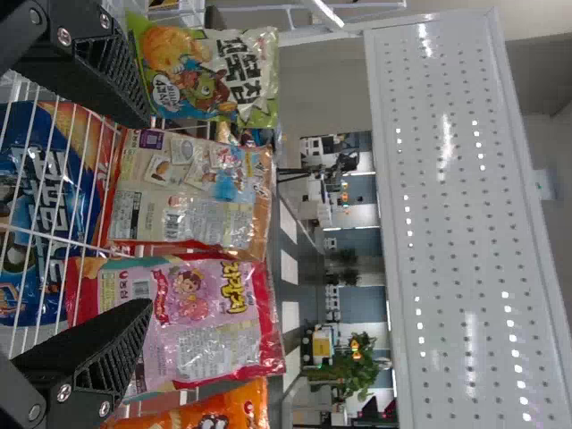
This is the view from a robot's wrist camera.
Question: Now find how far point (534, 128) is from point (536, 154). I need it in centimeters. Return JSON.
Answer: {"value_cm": 18}

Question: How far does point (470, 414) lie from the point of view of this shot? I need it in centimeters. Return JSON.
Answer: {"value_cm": 38}

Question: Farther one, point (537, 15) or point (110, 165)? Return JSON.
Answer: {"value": "point (537, 15)"}

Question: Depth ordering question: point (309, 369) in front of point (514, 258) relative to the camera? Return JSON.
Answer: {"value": false}

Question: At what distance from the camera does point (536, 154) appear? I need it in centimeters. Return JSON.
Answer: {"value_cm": 233}

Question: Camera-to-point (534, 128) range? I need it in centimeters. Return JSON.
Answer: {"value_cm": 235}

